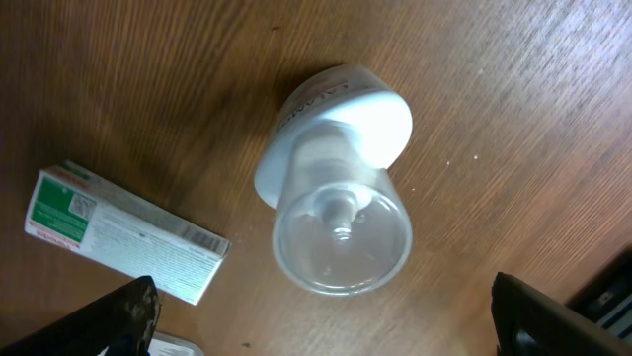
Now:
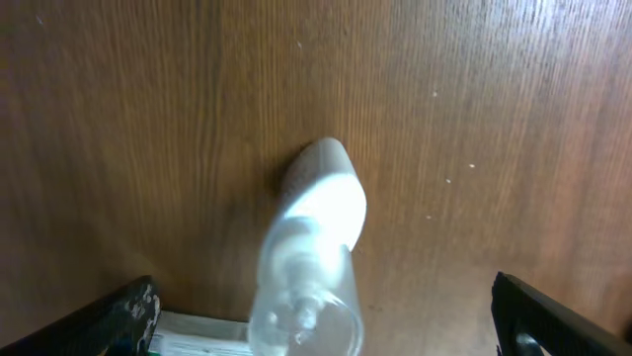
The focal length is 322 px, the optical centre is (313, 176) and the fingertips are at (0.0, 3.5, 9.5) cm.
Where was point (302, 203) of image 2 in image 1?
[345, 109]
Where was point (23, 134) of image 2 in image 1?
out of view
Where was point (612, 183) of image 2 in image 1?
[574, 221]
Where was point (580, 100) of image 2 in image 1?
[595, 137]
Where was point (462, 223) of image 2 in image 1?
[439, 207]
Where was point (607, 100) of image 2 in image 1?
[615, 147]
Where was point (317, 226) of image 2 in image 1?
[358, 136]
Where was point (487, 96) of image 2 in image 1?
[524, 96]
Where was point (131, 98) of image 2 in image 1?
out of view
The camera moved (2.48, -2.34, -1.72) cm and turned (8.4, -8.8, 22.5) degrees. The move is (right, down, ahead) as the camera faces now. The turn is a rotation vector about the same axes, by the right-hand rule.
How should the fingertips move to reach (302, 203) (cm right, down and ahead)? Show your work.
In image 1: (345, 109)
Lens distortion: small
Without the rotation = (345, 109) rotated by (-8.4, 8.8, -22.5) degrees = (374, 138)
Disparity in x = 374 - 302 = 72 px
Pixels from centre = 374 - 313 = 61 px
Depth = (focal length * move right - pixels from centre * move ahead) / disparity = (322 * 2.48 - 61 * (-1.72)) / 72 = (798.56 - (-104.92)) / 72 = 903.48 / 72 = 12.5 cm
Right of the camera = (x - centre x) * depth / focal length = (302 - 313) * 12.5 / 322 = -0.4 cm
Down from the camera = (y - centre y) * depth / focal length = (203 - 176) * 12.5 / 322 = 1.0 cm
From the fingertips = (right, down, depth) - fingertips = (-0.4, 1.0, 12.5) - (0.0, 3.5, 9.5) = (-0.4, -2.5, 3.0) cm
If I closed now, would that point be between the fingertips? no
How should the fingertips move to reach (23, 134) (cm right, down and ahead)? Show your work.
In image 1: out of view, so can't triangulate
Estimated depth: about 21.1 cm
Right of the camera: about -19.3 cm
Down from the camera: about -2.8 cm
From the fingertips = (right, down, depth) - fingertips = (-19.3, -2.8, 21.1) - (0.0, 3.5, 9.5) = (-19.3, -6.3, 11.6) cm
If I closed now, would that point be between the fingertips? no
